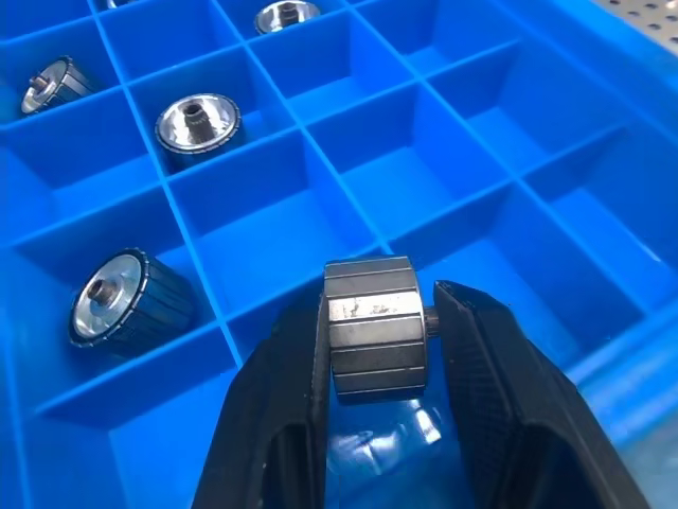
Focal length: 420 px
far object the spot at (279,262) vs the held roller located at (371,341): the spot at (279,262)
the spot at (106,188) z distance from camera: 18.1 centimetres
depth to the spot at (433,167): 17.2 centimetres
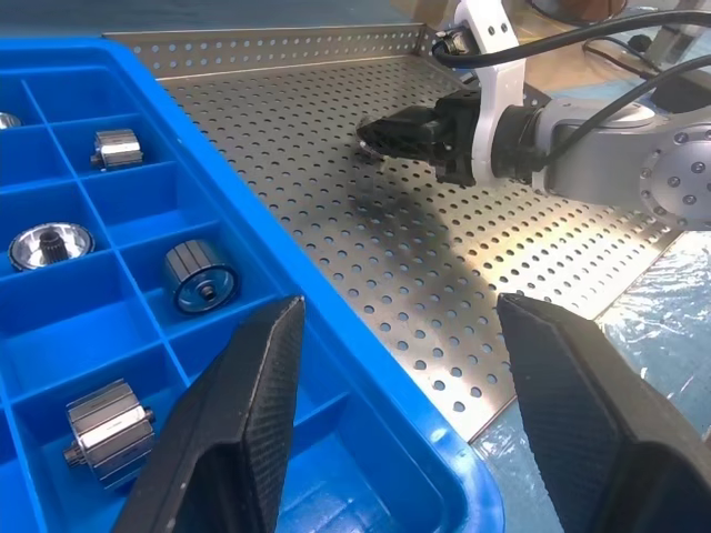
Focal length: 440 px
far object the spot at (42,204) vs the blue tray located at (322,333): the spot at (42,204)
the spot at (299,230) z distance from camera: 29.6 centimetres
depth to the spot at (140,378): 17.3 centimetres
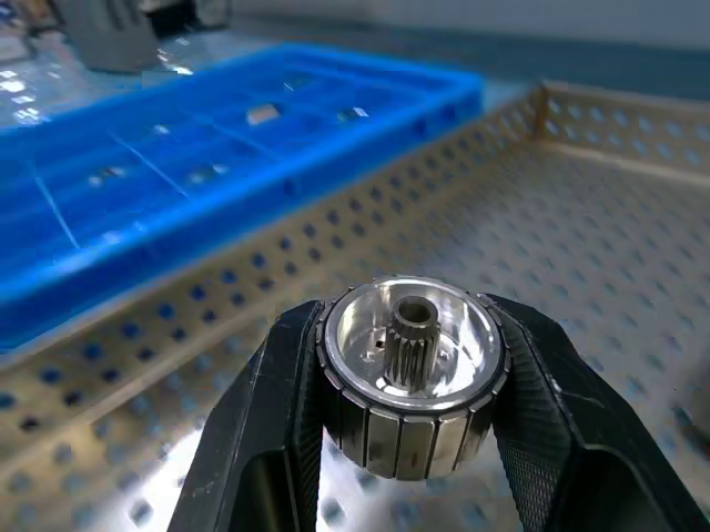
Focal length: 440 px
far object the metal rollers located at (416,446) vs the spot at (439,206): the spot at (439,206)
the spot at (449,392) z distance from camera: 7.0 centimetres
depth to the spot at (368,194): 22.4 centimetres
